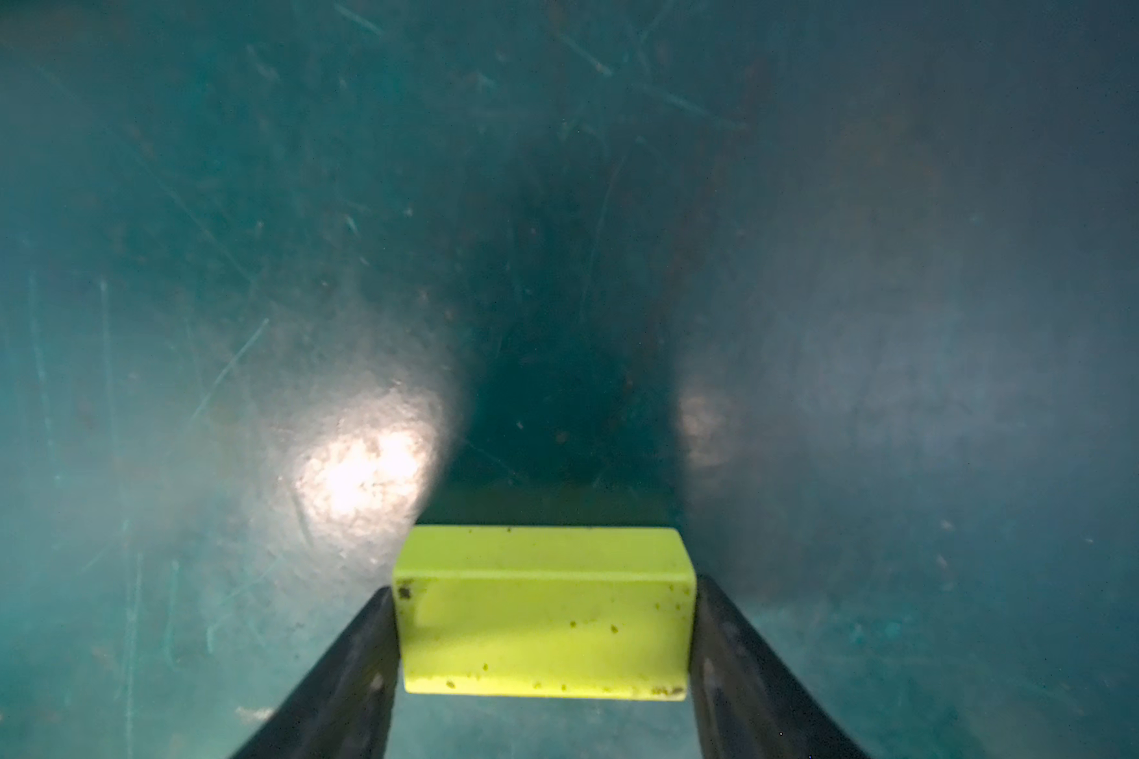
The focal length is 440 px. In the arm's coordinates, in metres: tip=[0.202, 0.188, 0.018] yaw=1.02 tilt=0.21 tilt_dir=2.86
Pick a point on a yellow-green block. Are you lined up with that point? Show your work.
Yellow-green block: at (535, 612)
Going straight down, the gripper lands at: (527, 606)
Error right in the image ~ 0.002 m
Error up in the image ~ 0.004 m
Image right, in the arm's axes = (cos(yaw), sin(yaw)) = (cos(1.02), sin(1.02)) = (0.523, 0.852)
Image up, in the arm's axes = (-sin(yaw), cos(yaw)) = (-0.852, 0.523)
Move = error right * image right + error up * image up = 0.002 * (0.523, 0.852) + 0.004 * (-0.852, 0.523) = (-0.002, 0.004) m
Target = tip + move = (0.202, 0.188) + (-0.002, 0.004) = (0.200, 0.192) m
Length of the move = sqrt((-0.002)**2 + 0.004**2) = 0.004 m
Lined up (within 0.02 m)? 0.004 < 0.02, so yes
